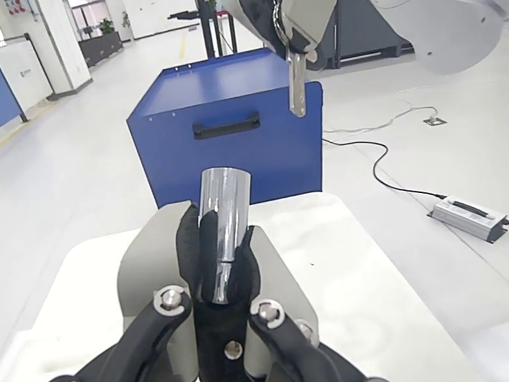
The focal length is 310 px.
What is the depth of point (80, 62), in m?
5.657
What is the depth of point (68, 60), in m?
5.277
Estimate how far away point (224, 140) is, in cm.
66.8
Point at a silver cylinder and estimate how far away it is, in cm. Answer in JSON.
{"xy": [224, 187], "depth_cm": 11.9}
